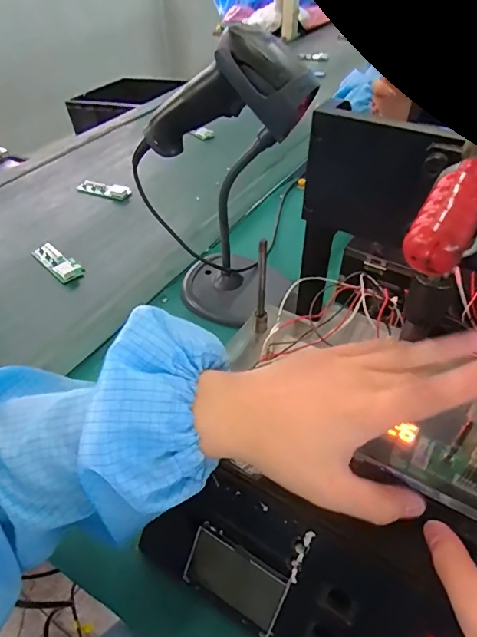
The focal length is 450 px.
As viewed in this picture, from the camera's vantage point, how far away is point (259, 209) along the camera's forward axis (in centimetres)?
72.6

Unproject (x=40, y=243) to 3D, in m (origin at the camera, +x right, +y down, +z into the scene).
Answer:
(-0.296, -0.112, 0.673)

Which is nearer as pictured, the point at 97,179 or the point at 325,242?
the point at 325,242

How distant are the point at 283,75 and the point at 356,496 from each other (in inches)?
12.99

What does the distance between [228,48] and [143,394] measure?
30.0cm

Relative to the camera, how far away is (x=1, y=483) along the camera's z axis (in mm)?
241

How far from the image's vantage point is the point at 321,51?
1433mm

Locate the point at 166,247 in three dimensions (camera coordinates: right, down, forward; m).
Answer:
(-0.105, -0.104, 0.660)

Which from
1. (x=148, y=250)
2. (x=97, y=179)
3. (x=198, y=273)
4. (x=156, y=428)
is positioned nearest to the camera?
(x=156, y=428)

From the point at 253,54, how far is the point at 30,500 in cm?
36.8

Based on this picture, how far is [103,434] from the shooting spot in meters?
0.23

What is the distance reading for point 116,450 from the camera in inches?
9.12

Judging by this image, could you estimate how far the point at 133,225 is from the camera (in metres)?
0.72

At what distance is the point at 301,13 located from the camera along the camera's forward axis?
5.182ft

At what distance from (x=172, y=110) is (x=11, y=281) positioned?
0.33 m

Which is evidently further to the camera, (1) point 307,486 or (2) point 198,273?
(2) point 198,273

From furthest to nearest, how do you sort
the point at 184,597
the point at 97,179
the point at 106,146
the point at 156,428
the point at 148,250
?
1. the point at 106,146
2. the point at 97,179
3. the point at 148,250
4. the point at 184,597
5. the point at 156,428

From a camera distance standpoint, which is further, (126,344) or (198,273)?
(198,273)

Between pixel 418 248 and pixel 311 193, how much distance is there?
0.16 meters

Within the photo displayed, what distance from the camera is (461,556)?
0.777 ft

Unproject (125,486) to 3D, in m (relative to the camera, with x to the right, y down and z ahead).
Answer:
(-0.057, 0.085, 0.229)

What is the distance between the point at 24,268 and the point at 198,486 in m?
0.48

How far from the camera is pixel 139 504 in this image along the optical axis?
233 millimetres
